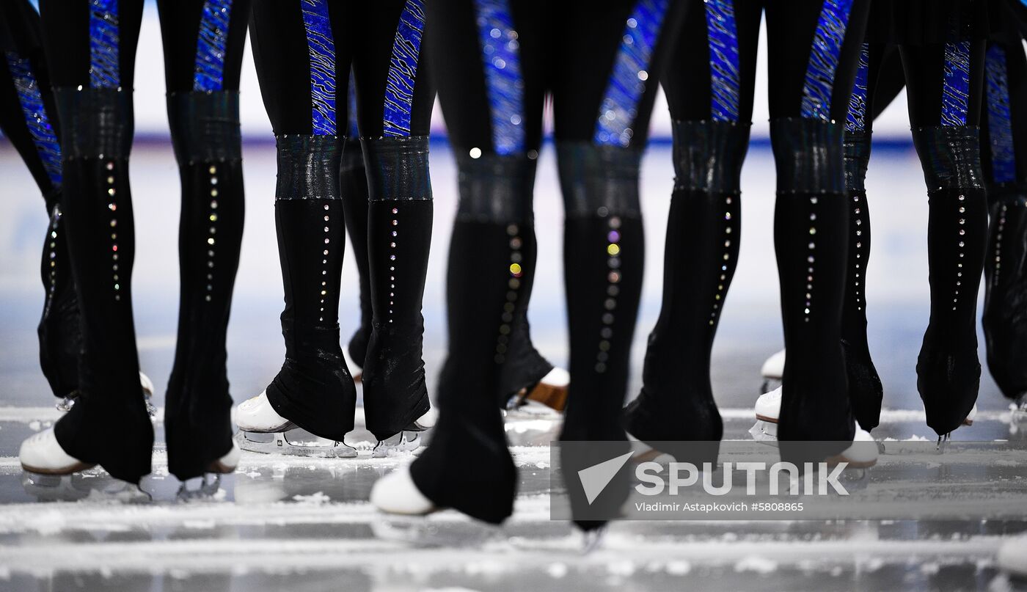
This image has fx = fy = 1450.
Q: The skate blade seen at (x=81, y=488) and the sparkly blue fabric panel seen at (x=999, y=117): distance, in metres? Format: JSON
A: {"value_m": 1.66}
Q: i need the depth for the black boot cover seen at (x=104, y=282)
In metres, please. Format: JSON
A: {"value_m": 1.90}
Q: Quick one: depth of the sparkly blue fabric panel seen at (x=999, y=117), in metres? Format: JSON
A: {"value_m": 2.55}
